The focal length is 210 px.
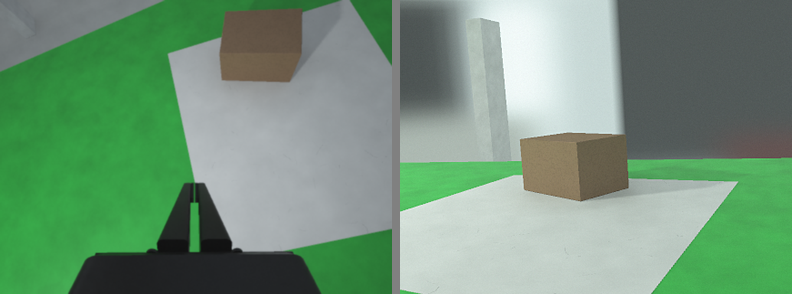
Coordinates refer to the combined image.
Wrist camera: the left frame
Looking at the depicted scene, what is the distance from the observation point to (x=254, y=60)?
33.7cm

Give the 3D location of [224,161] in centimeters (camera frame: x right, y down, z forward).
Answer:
(4.8, 2.5, 35.5)

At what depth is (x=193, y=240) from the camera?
0.327m

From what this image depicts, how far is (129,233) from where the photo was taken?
347 millimetres

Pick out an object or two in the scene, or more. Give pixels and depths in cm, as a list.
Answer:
- box (261, 45): 32.6 cm

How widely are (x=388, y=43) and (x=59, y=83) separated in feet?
2.130

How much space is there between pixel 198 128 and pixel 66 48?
1.273 feet

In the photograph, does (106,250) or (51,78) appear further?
(51,78)

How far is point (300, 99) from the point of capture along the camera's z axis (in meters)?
0.365

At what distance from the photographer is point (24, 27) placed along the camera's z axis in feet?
5.137

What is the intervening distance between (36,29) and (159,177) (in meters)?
2.000

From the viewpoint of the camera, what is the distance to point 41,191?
0.398 meters

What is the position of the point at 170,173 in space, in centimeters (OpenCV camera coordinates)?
(-4.4, 4.6, 36.6)

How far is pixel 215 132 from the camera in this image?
37.4cm

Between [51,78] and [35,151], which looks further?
[51,78]

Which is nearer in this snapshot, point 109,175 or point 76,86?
point 109,175

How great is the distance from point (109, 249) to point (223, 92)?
335mm

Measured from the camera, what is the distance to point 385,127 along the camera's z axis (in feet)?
1.079
